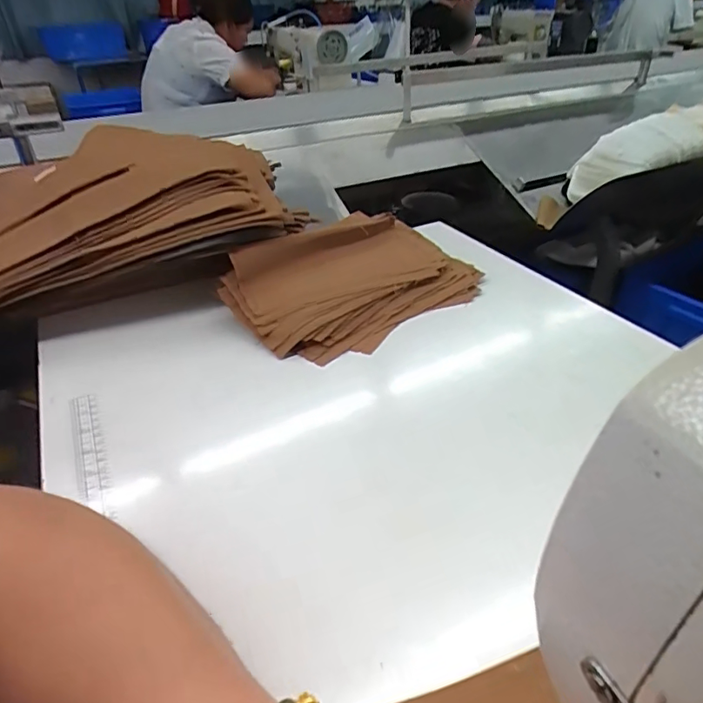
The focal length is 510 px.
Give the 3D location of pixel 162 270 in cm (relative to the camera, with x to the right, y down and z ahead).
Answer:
(-21.6, -9.3, 58.5)

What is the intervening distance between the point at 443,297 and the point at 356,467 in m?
0.21

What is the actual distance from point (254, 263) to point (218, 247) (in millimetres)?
67

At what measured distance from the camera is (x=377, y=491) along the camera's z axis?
0.57m

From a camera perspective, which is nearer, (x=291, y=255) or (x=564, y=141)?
(x=291, y=255)

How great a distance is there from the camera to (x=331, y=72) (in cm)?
140.7

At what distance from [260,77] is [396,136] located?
109.9 cm

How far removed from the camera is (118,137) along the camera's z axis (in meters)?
0.68

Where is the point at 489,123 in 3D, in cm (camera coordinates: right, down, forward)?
(30.9, -51.0, 114.6)

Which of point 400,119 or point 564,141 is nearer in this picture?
point 400,119

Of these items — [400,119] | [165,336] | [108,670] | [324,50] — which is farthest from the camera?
[324,50]

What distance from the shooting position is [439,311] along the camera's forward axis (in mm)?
548

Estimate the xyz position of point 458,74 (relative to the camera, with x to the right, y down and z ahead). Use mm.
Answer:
(239, -617, 1140)

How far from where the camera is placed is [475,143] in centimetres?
109.6

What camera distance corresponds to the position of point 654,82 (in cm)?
133.7

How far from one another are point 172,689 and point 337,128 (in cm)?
101.4

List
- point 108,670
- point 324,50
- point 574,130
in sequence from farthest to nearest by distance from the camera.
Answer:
point 324,50 → point 574,130 → point 108,670

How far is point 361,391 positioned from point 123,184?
0.35m

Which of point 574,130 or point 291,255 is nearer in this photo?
point 291,255

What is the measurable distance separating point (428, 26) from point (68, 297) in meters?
2.17

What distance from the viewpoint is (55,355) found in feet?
1.62

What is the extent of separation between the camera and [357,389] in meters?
0.51

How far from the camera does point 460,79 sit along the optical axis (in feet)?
3.73
